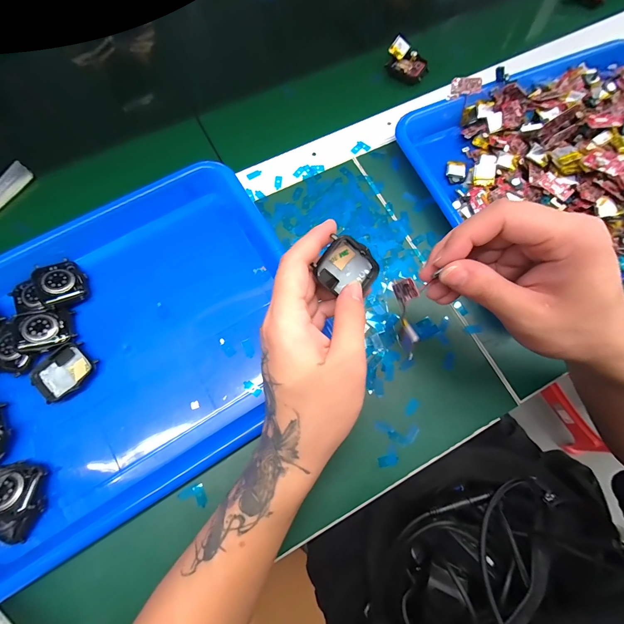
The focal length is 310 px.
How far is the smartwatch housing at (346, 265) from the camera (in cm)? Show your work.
Edge pixels: (322, 253), (371, 285)
True span ≈ 4.1 cm
Span in pixels = √((371 - 322)² + (285 - 253)²) = 59 px
Depth = focal length · true span / span in pixels = 310 · 4.1 / 59 = 21.5 cm
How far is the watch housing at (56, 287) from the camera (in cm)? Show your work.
Edge pixels: (36, 292), (87, 278)
True span ≈ 4.8 cm
Span in pixels = √((87 - 36)² + (292 - 278)²) = 53 px
Depth = focal length · true span / span in pixels = 310 · 4.8 / 53 = 28.1 cm
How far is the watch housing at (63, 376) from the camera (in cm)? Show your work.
Edge pixels: (40, 393), (87, 354)
True span ≈ 5.2 cm
Span in pixels = √((87 - 40)² + (393 - 354)²) = 61 px
Depth = focal length · true span / span in pixels = 310 · 5.2 / 61 = 26.4 cm
